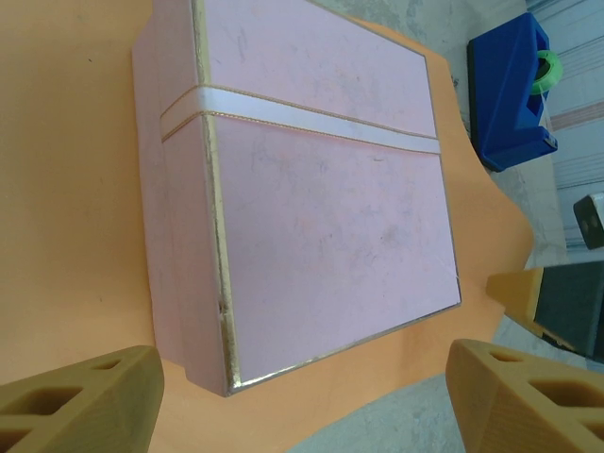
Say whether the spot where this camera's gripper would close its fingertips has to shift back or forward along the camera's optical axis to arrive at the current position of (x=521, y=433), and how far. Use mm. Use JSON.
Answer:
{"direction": "back", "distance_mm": 29}

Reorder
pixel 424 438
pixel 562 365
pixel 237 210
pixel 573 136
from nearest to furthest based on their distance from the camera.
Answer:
pixel 562 365
pixel 237 210
pixel 424 438
pixel 573 136

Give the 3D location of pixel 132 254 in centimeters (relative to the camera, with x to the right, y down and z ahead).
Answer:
(-7.4, 1.3, 16.3)

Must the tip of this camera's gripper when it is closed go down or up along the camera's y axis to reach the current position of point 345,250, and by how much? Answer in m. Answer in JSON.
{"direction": "up", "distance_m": 0.023}

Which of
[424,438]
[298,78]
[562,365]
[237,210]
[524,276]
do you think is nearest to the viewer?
[562,365]

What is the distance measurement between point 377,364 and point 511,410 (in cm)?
20.0

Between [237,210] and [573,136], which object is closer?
[237,210]

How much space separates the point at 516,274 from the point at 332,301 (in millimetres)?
177

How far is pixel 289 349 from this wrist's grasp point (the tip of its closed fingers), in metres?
0.033

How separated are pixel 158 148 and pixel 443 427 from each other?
304 mm

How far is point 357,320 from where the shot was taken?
0.489ft

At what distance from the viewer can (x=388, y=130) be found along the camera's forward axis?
18.1 centimetres

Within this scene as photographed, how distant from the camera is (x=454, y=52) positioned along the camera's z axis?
1.334 ft

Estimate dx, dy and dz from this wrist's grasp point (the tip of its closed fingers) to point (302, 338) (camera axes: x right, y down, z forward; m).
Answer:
(0.001, 0.006, 0.036)

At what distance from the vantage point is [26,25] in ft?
0.485

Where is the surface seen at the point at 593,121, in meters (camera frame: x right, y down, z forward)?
(0.500, -0.174, 0.617)

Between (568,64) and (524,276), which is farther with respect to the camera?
(568,64)

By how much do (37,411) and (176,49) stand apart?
114 millimetres

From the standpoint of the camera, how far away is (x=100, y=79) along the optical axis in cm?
16.4

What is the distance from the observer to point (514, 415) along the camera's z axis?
0.066 meters

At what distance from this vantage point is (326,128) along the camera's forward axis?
6.00 inches

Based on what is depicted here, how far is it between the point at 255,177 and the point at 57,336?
0.327 ft

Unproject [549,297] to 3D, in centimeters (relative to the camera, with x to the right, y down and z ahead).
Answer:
(16.3, 4.8, 23.5)

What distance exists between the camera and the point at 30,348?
0.135 m

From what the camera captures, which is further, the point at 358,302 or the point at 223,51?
the point at 358,302

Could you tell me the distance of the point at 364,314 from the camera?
0.153 m

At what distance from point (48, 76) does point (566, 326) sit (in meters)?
0.310
